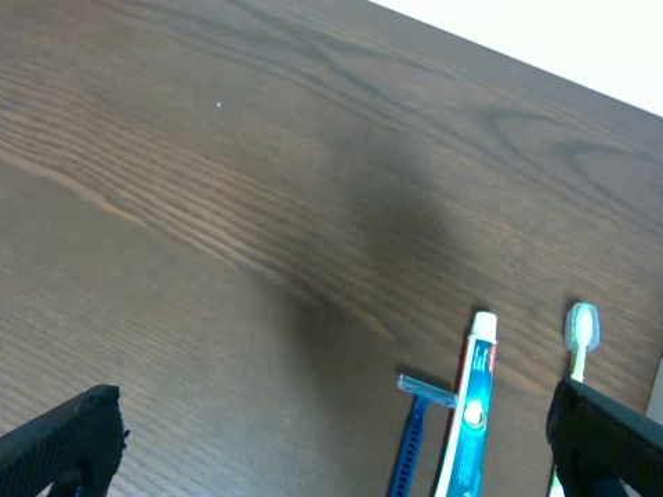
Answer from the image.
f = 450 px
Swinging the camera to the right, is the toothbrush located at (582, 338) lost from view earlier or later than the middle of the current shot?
later
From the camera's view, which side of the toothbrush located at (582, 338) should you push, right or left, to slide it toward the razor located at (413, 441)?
right
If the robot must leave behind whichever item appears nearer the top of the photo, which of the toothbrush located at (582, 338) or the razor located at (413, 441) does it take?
the razor
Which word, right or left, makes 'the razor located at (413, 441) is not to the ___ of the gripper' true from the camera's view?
left
